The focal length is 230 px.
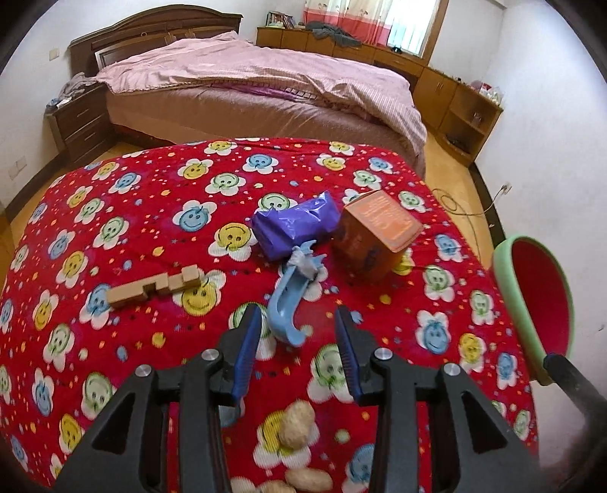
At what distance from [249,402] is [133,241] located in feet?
0.507

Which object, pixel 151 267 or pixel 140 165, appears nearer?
pixel 151 267

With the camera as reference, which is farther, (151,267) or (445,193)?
(445,193)

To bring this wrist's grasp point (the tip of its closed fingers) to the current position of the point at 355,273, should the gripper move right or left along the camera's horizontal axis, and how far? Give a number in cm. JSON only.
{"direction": "right", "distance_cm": 4.2}

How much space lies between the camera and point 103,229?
0.526 feet

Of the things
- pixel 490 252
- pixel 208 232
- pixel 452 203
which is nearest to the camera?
pixel 208 232

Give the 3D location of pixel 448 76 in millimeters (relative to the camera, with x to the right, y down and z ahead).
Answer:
(1693, -1998, 1687)

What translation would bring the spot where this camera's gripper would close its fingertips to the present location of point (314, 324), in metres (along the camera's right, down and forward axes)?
(0.009, 0.013, 0.016)

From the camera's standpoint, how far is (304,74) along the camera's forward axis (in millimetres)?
687

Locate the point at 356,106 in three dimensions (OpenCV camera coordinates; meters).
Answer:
(0.185, -0.483, 0.659)

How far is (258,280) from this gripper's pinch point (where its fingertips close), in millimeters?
43

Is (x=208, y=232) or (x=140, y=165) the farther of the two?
(x=140, y=165)

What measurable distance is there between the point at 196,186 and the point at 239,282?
116 millimetres

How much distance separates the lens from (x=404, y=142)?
65.0cm

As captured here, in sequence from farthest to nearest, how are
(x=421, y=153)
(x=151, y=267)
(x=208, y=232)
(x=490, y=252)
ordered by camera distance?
(x=490, y=252), (x=421, y=153), (x=208, y=232), (x=151, y=267)

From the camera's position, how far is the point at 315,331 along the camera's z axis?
0.143 metres

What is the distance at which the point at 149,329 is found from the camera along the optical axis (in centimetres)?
12.2

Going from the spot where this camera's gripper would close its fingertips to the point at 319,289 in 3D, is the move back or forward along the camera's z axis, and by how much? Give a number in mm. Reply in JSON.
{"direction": "forward", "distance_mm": 33}

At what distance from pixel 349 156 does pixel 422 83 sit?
285.8 centimetres

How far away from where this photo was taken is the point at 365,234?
0.151m

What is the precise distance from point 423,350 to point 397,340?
2.4 centimetres

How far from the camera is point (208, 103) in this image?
0.766 metres

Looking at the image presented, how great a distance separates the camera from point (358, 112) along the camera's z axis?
0.670 meters

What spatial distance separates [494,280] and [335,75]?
117.5cm

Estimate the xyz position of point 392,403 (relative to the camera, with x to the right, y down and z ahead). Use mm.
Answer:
(26, 44, 53)

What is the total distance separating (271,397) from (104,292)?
0.143 metres

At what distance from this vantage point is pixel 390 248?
0.140 meters
